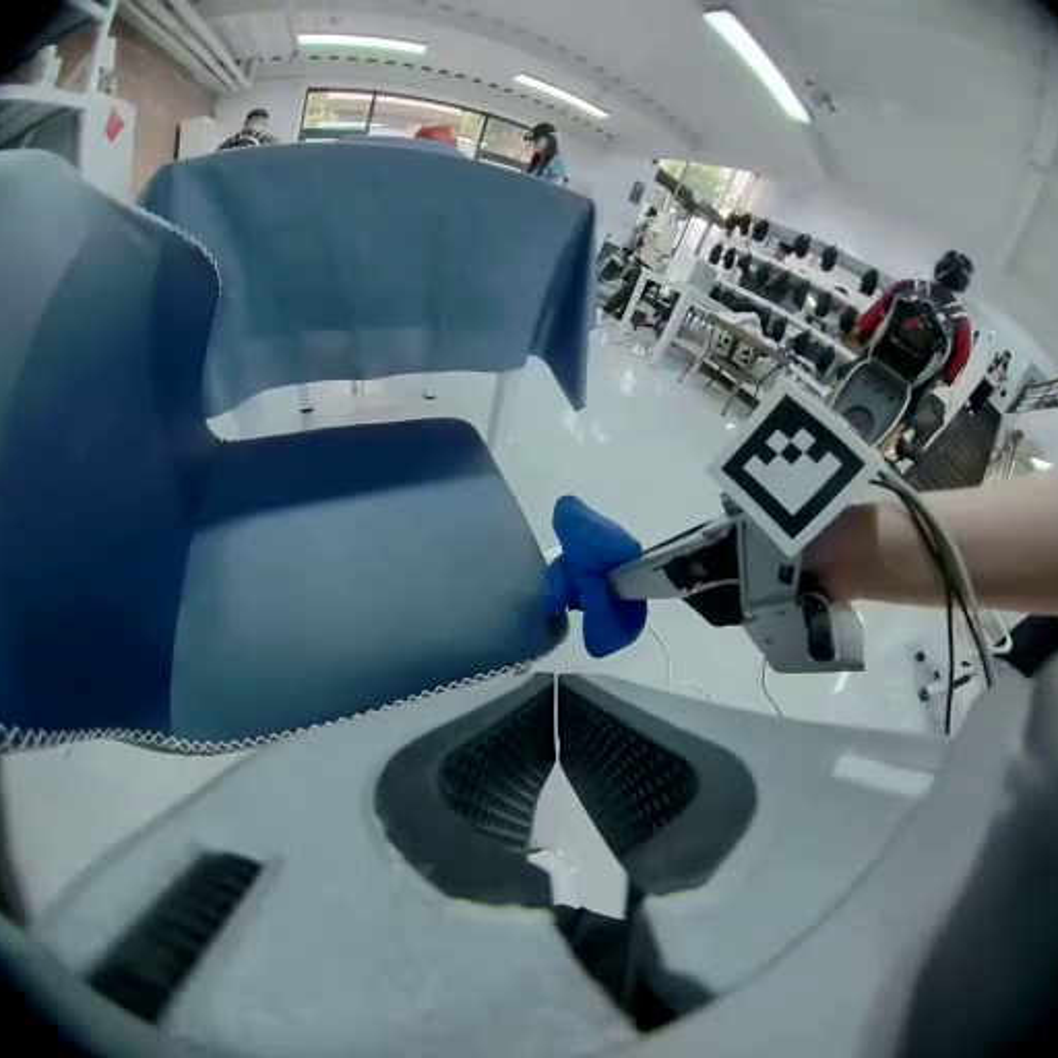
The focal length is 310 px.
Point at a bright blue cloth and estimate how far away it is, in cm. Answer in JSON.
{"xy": [594, 577], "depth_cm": 24.9}
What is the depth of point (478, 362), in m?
0.50
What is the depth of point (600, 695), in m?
0.09
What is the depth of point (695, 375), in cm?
278.3
